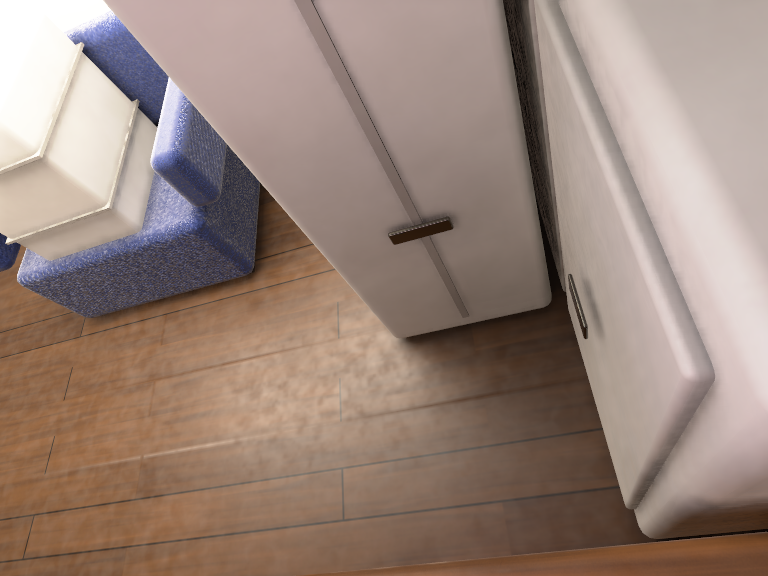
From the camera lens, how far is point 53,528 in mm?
1756

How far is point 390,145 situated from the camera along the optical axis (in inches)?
35.45

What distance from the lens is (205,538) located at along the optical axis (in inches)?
60.76

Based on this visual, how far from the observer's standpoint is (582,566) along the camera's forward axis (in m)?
0.55

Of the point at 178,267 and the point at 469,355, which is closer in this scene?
the point at 469,355

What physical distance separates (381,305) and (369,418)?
37.3 centimetres

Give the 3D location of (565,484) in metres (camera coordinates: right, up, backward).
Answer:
(0.455, -0.492, -1.274)

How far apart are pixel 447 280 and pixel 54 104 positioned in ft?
4.25

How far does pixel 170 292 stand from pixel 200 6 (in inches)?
60.53

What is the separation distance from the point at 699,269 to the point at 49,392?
2.38 m

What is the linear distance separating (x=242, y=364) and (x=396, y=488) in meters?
0.72

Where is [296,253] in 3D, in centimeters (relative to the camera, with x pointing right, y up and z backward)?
(-33.7, 13.3, -195.6)

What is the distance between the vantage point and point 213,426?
5.646 feet

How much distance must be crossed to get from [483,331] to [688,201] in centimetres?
120.3

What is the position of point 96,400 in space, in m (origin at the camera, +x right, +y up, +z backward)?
(-1.111, -0.435, -1.964)

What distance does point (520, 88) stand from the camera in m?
1.17

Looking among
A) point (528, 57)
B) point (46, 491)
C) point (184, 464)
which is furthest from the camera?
point (46, 491)

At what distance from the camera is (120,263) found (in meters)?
1.83

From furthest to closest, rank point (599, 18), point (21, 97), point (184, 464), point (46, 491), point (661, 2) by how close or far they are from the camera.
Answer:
point (46, 491) → point (184, 464) → point (21, 97) → point (599, 18) → point (661, 2)

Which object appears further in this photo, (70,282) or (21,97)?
(70,282)

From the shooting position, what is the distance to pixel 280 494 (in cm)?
152.5

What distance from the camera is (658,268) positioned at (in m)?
0.41

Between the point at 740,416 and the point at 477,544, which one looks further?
the point at 477,544
